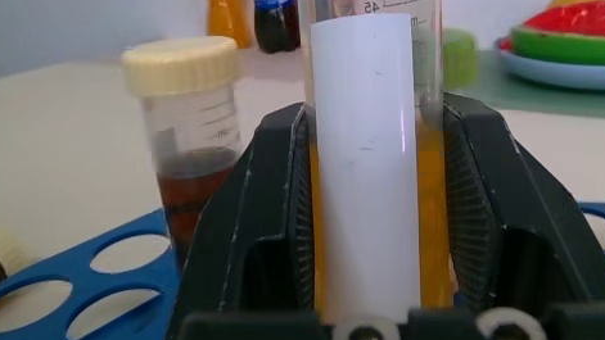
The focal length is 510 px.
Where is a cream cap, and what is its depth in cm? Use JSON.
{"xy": [192, 64], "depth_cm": 14.1}
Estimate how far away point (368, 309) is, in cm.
8.6
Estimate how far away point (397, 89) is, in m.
0.08
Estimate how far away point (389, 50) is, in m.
0.08
